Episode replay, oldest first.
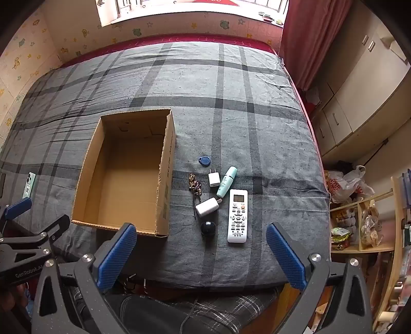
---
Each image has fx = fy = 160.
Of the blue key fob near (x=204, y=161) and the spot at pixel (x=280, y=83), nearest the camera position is the blue key fob near (x=204, y=161).
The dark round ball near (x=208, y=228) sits 34.5 cm from the camera.
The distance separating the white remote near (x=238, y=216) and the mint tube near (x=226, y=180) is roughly 9.3 cm.
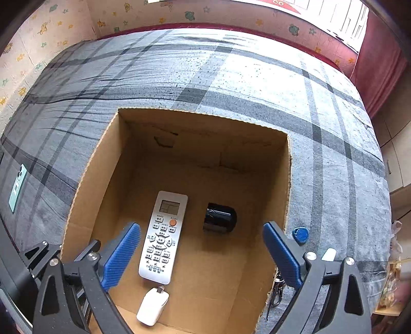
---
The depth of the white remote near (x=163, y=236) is 20.3 cm.
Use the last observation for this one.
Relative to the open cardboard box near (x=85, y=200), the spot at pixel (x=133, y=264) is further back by 5.9 cm.
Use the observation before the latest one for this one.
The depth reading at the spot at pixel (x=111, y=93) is 55.0 cm.
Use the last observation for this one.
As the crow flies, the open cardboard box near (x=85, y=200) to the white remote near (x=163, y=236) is 11.4 cm.
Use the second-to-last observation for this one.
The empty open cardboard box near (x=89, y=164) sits 33.2 cm from the camera.
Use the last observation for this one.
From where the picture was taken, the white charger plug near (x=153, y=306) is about 15.1 cm away.
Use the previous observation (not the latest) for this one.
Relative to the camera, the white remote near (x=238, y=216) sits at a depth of 37.6 cm.
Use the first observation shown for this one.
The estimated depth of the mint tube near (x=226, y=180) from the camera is 40.1 cm.
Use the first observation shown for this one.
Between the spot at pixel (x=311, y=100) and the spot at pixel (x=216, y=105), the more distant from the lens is the spot at pixel (x=311, y=100).
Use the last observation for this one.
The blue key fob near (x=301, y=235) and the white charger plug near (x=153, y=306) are 24.7 cm apart.
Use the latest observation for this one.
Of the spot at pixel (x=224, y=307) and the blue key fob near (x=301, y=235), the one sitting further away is the blue key fob near (x=301, y=235).
